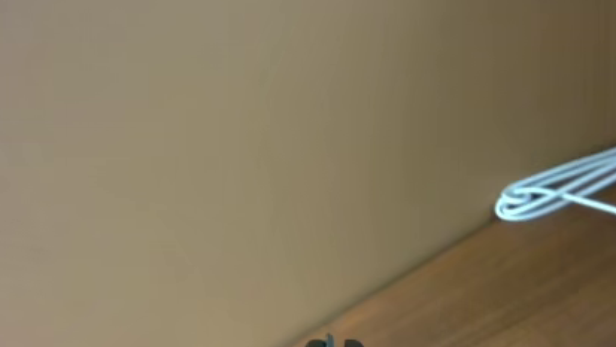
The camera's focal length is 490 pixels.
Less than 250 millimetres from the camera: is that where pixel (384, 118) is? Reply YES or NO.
NO
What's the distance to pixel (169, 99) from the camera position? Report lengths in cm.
40 centimetres
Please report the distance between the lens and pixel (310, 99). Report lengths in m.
0.45 metres
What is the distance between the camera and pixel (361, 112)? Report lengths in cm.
48 centimetres
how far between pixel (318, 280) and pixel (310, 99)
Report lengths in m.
0.22 metres
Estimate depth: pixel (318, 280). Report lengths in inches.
22 inches
